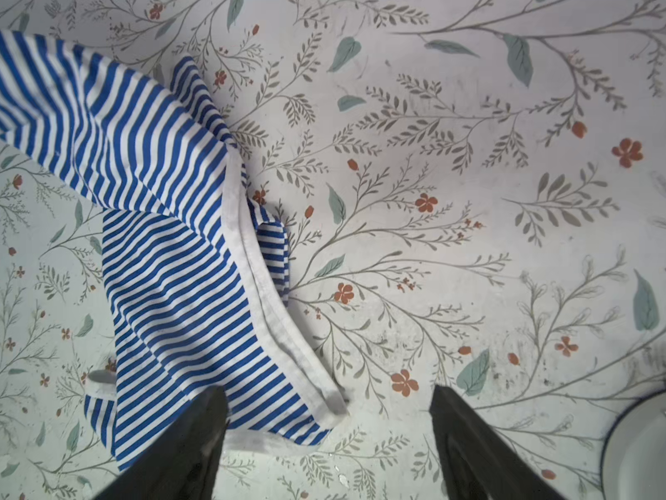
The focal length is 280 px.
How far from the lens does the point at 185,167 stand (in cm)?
21.5

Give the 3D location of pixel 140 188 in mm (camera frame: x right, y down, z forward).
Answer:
(-164, -49, 235)

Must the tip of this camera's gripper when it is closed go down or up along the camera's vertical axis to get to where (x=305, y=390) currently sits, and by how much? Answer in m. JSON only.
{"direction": "down", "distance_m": 0.055}

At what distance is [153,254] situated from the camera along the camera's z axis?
0.815 ft

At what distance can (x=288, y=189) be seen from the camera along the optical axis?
0.778 ft

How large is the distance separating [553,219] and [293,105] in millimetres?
214

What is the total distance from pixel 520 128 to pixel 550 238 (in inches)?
2.95

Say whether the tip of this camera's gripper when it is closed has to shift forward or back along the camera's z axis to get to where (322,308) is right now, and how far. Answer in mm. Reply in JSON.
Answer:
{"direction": "forward", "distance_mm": 132}

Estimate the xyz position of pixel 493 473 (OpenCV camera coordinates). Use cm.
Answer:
(3.6, 4.7, 6.4)

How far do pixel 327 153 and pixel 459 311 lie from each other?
153 millimetres

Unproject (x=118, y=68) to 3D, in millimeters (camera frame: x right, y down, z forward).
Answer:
(-153, -121, 195)

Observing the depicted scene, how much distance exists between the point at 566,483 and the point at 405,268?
0.542 feet

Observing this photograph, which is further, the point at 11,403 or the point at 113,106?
the point at 11,403

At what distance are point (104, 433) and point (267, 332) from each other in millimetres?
200

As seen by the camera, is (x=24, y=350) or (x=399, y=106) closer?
(x=399, y=106)

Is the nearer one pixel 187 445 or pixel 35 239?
pixel 187 445

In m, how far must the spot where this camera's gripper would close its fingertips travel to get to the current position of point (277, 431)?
0.164

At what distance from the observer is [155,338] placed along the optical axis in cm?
23.9

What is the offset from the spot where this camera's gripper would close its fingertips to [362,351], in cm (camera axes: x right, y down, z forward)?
(2.5, 2.6, 12.4)

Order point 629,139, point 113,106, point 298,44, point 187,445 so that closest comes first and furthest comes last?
point 187,445 < point 629,139 < point 113,106 < point 298,44

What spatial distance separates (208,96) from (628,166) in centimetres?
31.9

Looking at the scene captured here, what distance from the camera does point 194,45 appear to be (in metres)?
0.263

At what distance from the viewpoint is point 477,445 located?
0.070 metres

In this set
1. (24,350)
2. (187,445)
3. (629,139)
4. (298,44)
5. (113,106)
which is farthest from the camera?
(24,350)

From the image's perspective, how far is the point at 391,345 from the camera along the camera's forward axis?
0.705 ft

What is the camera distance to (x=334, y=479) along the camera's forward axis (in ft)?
0.731

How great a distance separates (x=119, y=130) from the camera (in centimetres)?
21.0
